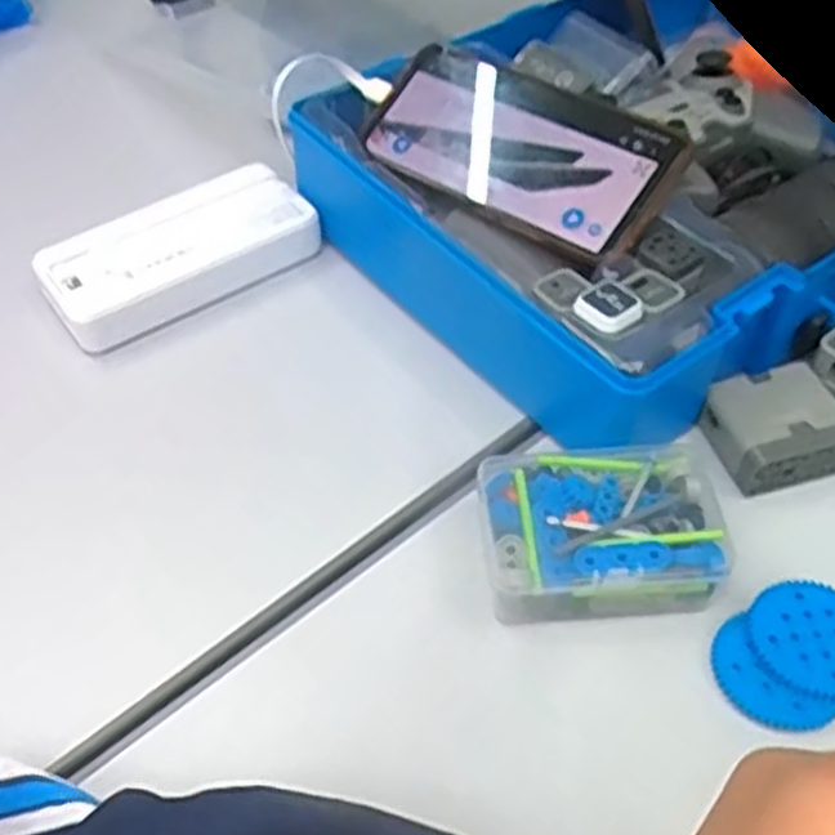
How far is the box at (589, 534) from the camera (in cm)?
39.8
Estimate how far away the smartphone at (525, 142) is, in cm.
47.0
